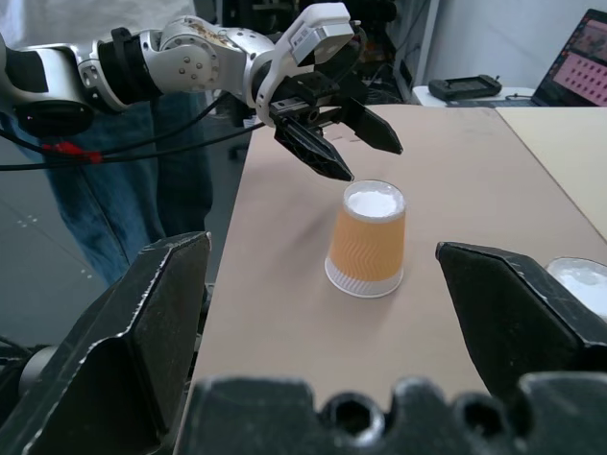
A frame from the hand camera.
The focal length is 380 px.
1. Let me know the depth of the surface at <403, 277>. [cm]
35.5
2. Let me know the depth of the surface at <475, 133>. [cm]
57.9
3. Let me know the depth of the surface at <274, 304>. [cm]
33.0
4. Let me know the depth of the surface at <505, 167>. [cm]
50.7
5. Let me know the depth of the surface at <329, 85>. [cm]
34.5
